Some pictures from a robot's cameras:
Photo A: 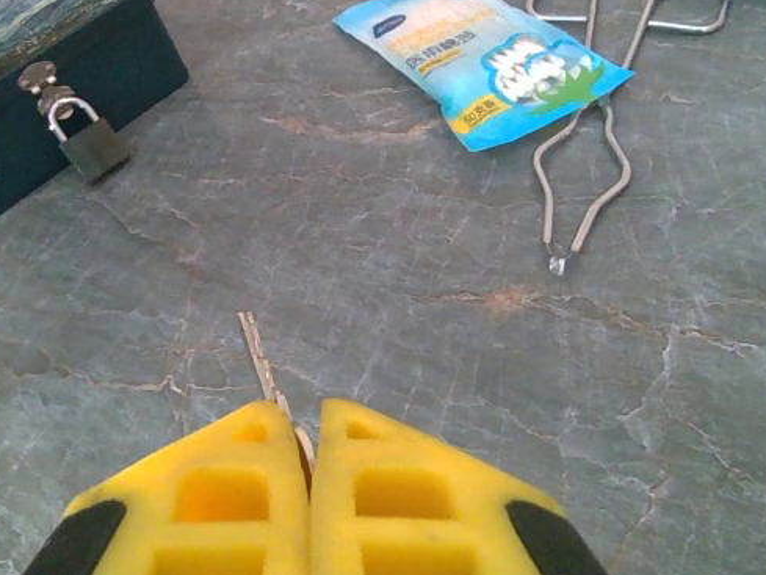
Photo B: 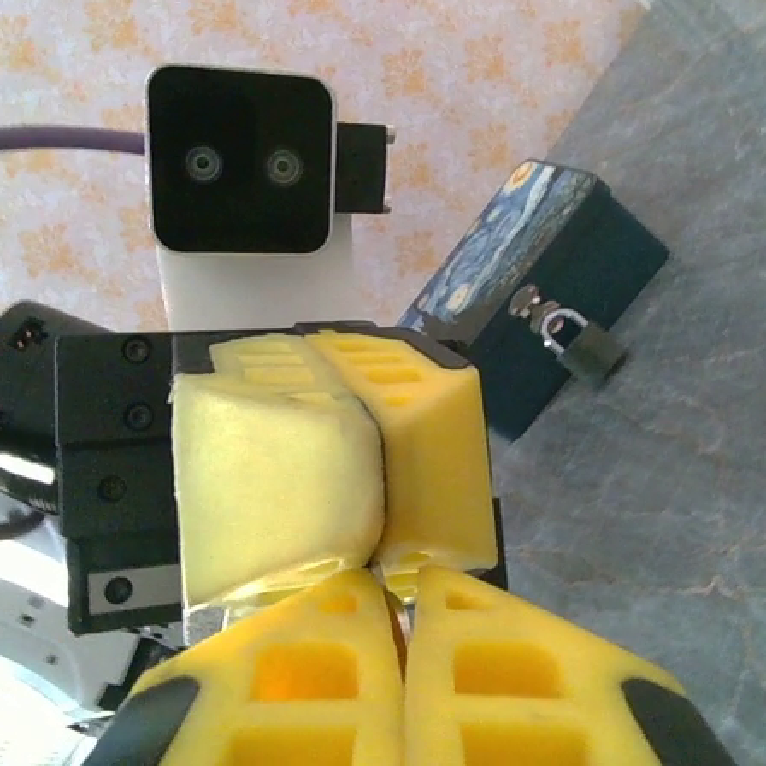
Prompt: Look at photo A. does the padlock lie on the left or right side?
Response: left

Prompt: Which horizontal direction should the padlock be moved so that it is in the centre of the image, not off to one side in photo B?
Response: left

